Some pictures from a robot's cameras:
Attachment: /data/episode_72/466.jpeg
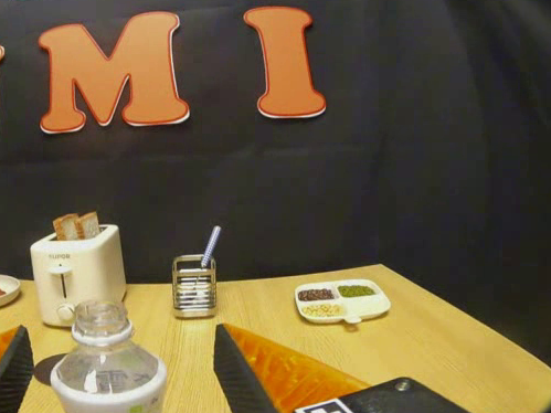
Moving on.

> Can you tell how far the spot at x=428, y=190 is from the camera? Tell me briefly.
Around 793 millimetres.
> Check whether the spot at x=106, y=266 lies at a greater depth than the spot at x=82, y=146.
No.
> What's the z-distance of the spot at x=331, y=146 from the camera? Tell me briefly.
The depth is 765 millimetres.
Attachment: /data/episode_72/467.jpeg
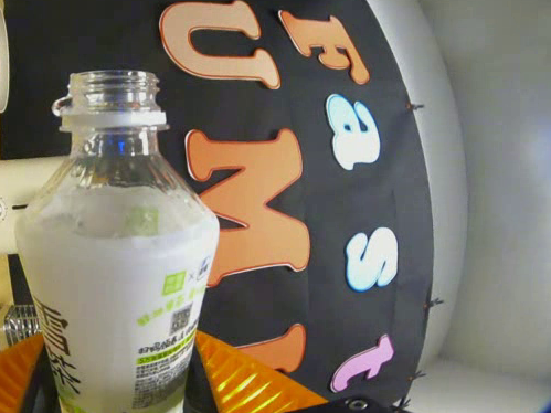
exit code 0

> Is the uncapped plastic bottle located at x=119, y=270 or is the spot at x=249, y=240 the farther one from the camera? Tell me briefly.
Probably the spot at x=249, y=240.
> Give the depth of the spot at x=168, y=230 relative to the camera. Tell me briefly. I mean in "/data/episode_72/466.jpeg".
727 millimetres.
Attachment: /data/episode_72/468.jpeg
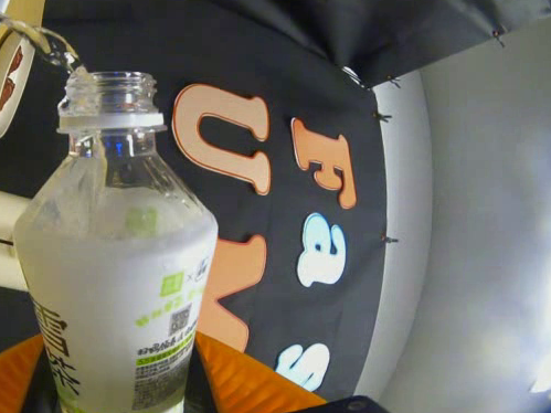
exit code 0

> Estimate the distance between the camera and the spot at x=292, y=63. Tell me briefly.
1219 millimetres.
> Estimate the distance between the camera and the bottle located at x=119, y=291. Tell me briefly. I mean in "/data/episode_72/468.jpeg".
It's roughly 77 millimetres from the lens.
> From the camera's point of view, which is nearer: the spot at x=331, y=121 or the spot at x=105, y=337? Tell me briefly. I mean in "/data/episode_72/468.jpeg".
Going with the spot at x=105, y=337.
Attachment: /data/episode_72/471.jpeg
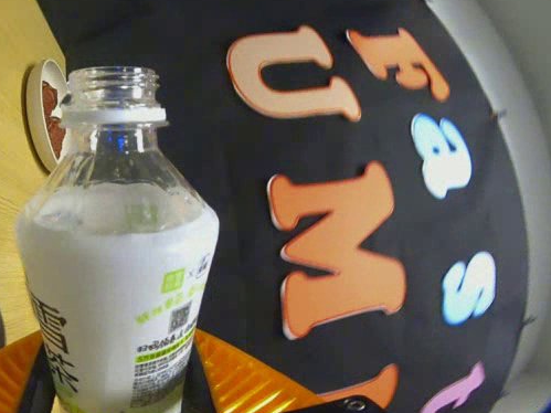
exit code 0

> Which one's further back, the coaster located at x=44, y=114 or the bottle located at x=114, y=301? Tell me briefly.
The coaster is further away.
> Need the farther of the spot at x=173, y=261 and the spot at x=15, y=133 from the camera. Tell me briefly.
The spot at x=15, y=133 is further away.
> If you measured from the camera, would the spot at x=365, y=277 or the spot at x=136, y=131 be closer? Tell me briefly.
The spot at x=136, y=131 is in front.
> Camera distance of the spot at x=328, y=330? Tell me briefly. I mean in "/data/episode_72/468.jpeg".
I'd say 1077 millimetres.
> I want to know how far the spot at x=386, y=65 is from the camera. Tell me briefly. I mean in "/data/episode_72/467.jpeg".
Somewhere near 1303 millimetres.
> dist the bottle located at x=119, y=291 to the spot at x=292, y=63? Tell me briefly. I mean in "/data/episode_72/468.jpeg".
roughly 1294 millimetres
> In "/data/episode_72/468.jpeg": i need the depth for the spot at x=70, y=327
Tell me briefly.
Roughly 80 millimetres from the viewpoint.
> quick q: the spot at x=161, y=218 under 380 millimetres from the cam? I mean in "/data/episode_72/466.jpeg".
No.
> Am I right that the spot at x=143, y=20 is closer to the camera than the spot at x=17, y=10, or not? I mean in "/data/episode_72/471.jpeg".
No.
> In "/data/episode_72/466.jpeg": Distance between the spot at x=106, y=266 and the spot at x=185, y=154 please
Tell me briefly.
Around 315 millimetres.
